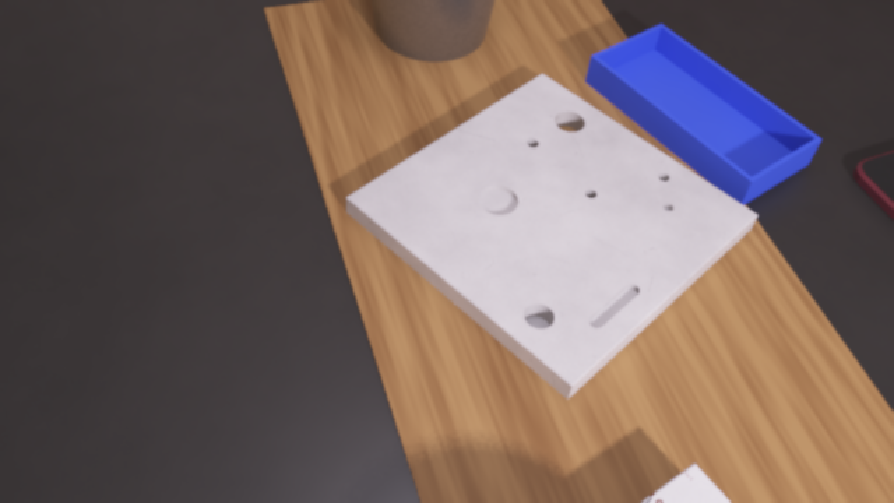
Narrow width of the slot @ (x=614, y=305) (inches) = 0.3in
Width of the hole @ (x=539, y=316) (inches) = 0.6in
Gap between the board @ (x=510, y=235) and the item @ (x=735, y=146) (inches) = 0.4in
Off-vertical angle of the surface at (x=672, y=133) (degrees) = 0°
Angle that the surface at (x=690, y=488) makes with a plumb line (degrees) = 90°
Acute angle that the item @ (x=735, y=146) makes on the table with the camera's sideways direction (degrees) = 53°
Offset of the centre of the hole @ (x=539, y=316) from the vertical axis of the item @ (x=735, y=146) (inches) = 7.1in
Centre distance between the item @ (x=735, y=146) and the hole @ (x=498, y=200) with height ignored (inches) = 5.6in
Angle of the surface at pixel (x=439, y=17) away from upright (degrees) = 7°
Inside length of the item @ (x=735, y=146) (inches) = 4.6in
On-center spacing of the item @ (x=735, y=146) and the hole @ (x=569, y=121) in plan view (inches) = 3.1in
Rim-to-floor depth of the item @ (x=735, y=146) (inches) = 0.7in
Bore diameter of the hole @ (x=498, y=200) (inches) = 0.8in
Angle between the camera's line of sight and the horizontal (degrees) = 50°
